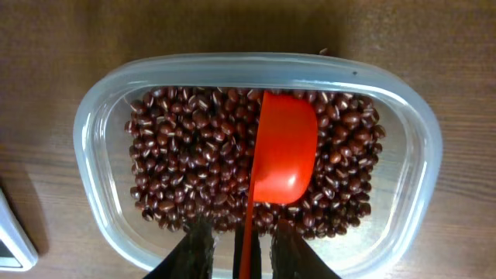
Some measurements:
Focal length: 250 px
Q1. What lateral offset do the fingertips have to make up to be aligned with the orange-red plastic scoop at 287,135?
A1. 2 cm to the right

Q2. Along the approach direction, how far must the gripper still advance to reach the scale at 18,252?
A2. 9 cm

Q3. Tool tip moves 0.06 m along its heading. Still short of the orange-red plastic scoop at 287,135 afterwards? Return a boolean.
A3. false

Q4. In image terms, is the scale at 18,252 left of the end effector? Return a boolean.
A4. true

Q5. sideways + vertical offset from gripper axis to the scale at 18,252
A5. 21 cm to the left; 12 cm down

